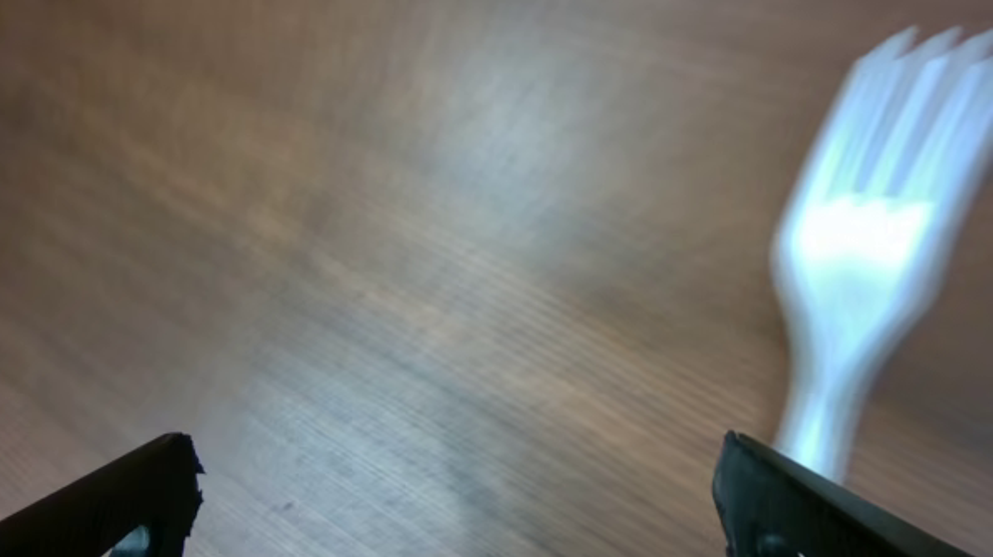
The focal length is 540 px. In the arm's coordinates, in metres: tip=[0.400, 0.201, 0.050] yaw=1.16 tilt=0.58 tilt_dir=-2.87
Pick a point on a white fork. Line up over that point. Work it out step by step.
White fork: pixel (890, 177)
Going straight down, the gripper lands at: (541, 385)
Offset right in the image ≈ 0.079 m
Offset up in the image ≈ 0.054 m
Image right, in the arm's axes = (cos(yaw), sin(yaw)) = (cos(1.16), sin(1.16)) = (0.399, 0.917)
Image up, in the arm's axes = (-sin(yaw), cos(yaw)) = (-0.917, 0.399)
Move = offset right × image right + offset up × image up = 0.079 × (0.399, 0.917) + 0.054 × (-0.917, 0.399) = (-0.018, 0.094) m
Goal = tip + move = (0.400, 0.201) + (-0.018, 0.094) = (0.382, 0.295) m
Length of the move = √((-0.018)² + 0.094²) = 0.096 m
Lined up to begin with (within 0.02 m)? 0.096 ≥ 0.02, so no
